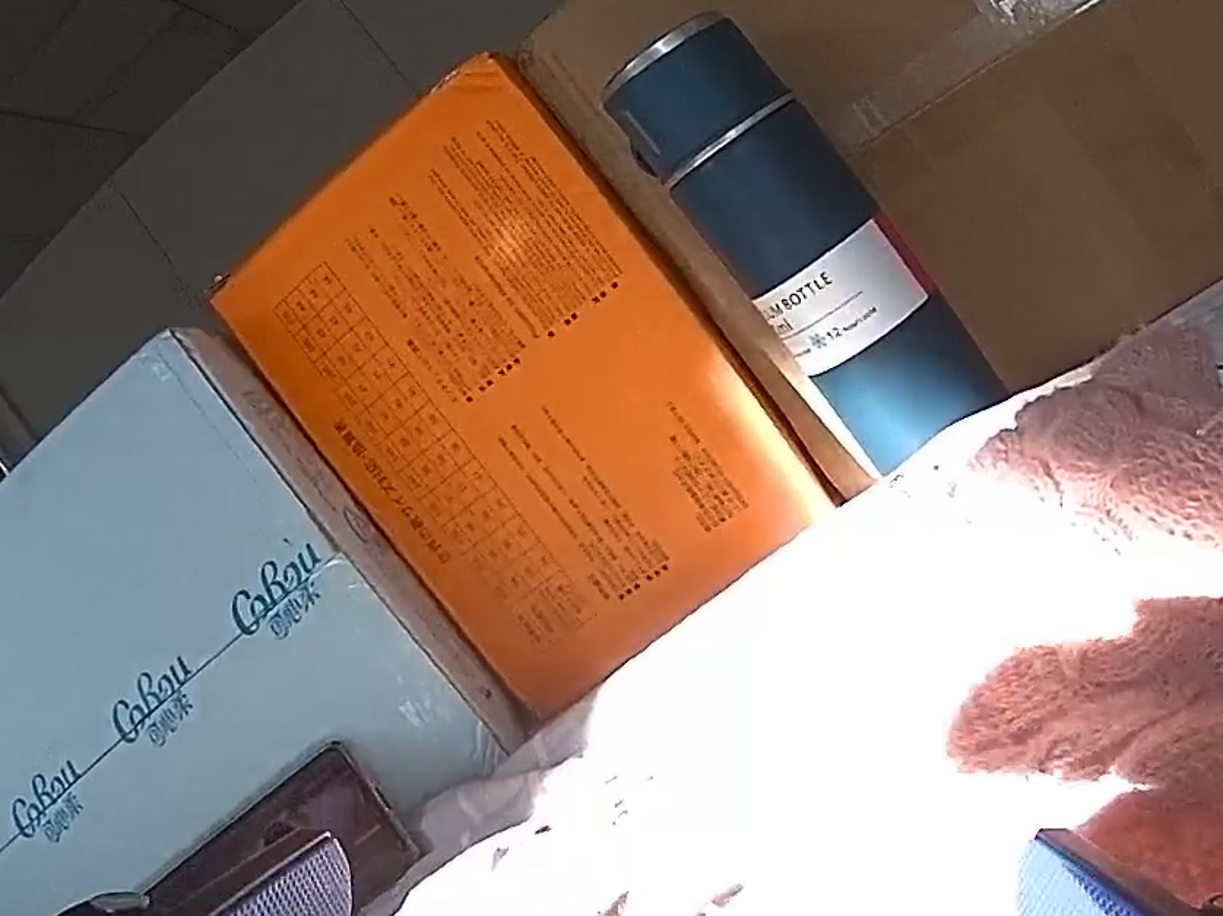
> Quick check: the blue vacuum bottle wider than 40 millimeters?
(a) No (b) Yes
b
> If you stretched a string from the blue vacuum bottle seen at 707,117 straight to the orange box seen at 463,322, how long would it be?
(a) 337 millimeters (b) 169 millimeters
b
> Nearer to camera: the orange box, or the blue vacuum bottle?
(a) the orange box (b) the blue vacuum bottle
b
